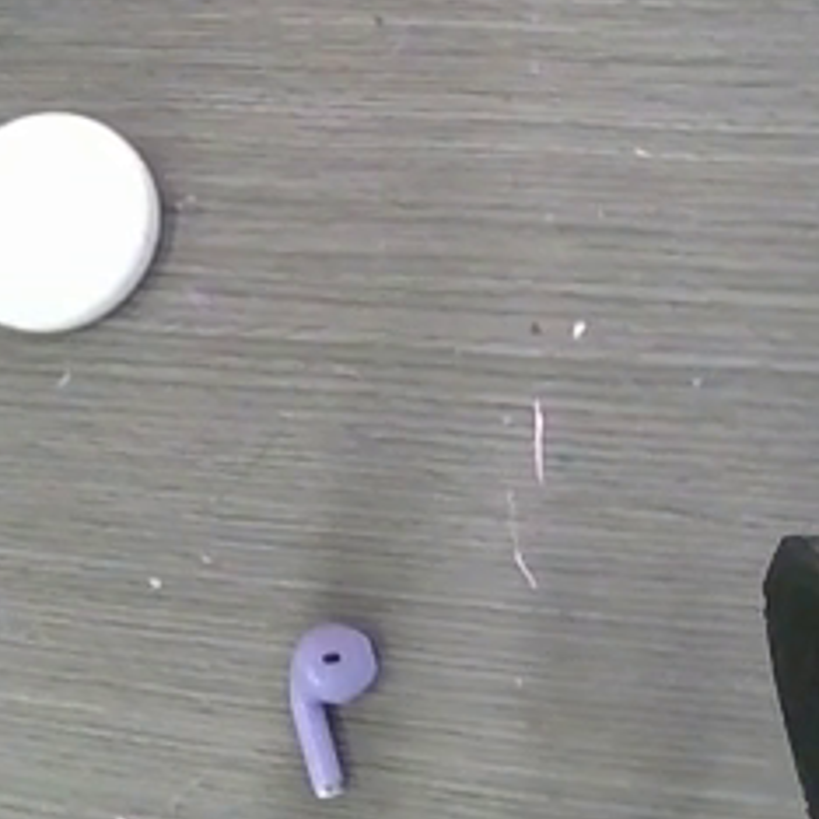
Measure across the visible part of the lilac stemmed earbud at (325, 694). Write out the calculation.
Real size ≈ 2.7 cm
Edge pixels: (304, 763), (346, 629)
Size in pixels = √((346 - 304)² + (763 - 629)²) = 140 px
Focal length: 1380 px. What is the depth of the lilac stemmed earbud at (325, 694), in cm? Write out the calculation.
Depth = focal length · real size / size in pixels = 1380 · 2.7 / 140 = 26.6 cm
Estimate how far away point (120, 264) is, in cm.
29.4
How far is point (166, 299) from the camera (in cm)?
30.6
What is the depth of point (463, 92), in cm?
30.6
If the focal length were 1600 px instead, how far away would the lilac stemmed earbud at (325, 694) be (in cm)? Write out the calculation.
Depth = focal length · real size / size in pixels = 1600 · 2.7 / 140 = 30.9 cm
